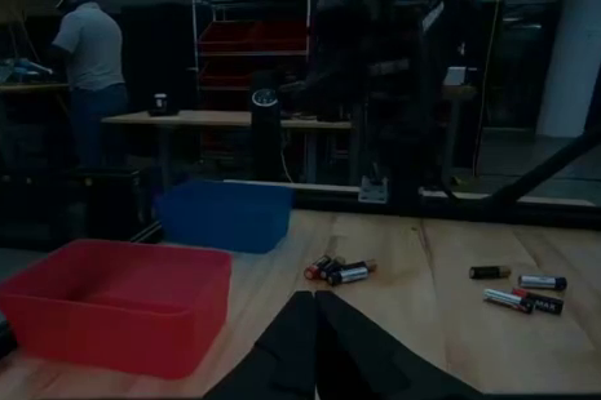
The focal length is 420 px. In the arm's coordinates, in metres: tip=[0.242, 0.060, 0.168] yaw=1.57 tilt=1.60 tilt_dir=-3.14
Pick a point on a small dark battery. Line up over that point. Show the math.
Small dark battery: at (543, 303)
Spot straight below the gripper: below the picture
Error right in the picture: about 0.274 m
Error up in the picture: about 0.305 m
Picture right, in the arm's axes = (cos(yaw), sin(yaw)) = (cos(1.57), sin(1.57)) = (0.001, 1.000)
Picture up, in the arm's axes = (-sin(yaw), cos(yaw)) = (-1.000, 0.001)
Move = error right * picture right + error up * picture up = 0.274 * (0.001, 1.000) + 0.305 * (-1.000, 0.001) = (-0.305, 0.274) m
Goal = tip + move = (0.242, 0.060) + (-0.305, 0.274) = (-0.063, 0.334) m
Distance to move = sqrt((-0.305)^2 + 0.274^2) = 0.410 m
Lined up to begin with (within 0.02 m)? 0.410 >= 0.02, so no
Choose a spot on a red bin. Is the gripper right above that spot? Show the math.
Red bin: at (110, 290)
Spot straight below the gripper: below the picture
Error right in the picture: about -0.191 m
Error up in the picture: about 0.308 m
Picture right, in the arm's axes = (cos(yaw), sin(yaw)) = (cos(1.57), sin(1.57)) = (0.001, 1.000)
Picture up, in the arm's axes = (-sin(yaw), cos(yaw)) = (-1.000, 0.001)
Move = error right * picture right + error up * picture up = -0.191 * (0.001, 1.000) + 0.308 * (-1.000, 0.001) = (-0.308, -0.191) m
Goal = tip + move = (0.242, 0.060) + (-0.308, -0.191) = (-0.066, -0.131) m
Distance to move = sqrt((-0.308)^2 + (-0.191)^2) = 0.362 m
Lined up (within 0.02 m)? 0.362 >= 0.02, so no
